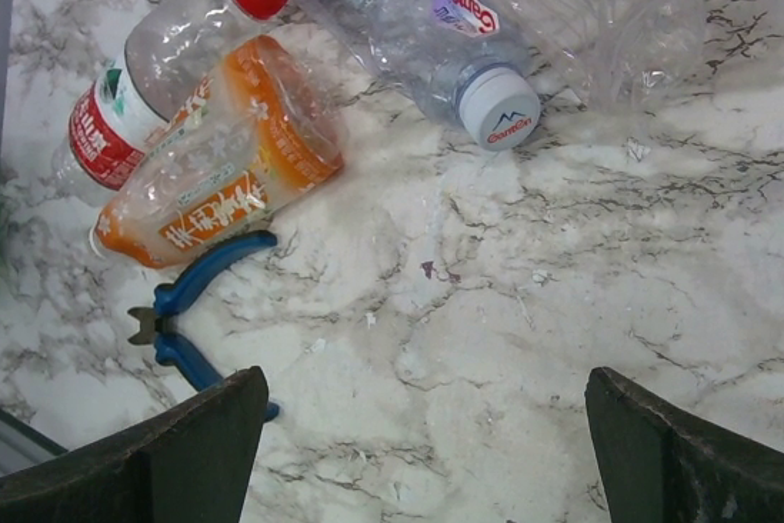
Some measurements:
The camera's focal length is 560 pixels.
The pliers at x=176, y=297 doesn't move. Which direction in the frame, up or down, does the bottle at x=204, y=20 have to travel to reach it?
down
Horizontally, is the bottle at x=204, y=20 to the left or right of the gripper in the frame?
left
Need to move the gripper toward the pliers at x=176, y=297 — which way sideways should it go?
left
